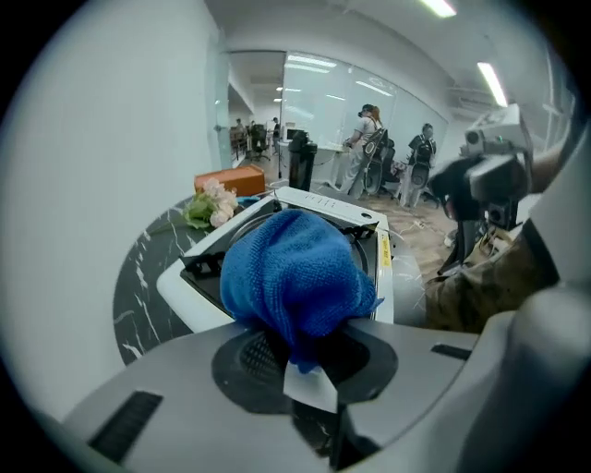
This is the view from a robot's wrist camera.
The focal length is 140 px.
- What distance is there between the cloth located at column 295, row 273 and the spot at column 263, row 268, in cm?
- The distance is about 1.9 cm.
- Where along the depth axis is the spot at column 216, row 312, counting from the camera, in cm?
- 11.1 cm.
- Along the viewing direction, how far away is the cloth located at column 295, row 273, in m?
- It's about 0.072 m away.
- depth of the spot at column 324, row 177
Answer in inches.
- I'd estimate 108.2 in.
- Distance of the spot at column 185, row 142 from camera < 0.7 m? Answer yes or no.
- No.
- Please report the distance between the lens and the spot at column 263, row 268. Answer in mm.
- Depth: 77 mm.
